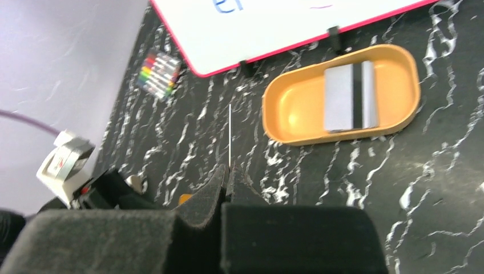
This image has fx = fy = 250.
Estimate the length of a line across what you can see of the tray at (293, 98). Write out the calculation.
Actual span: about 10.6 cm
Opposite edges: (334, 58), (346, 139)
Apparent span = sqrt((346 - 334)^2 + (139 - 58)^2) = 82 px
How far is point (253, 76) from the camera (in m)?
0.443
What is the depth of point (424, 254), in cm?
26.4
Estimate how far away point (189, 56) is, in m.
0.470
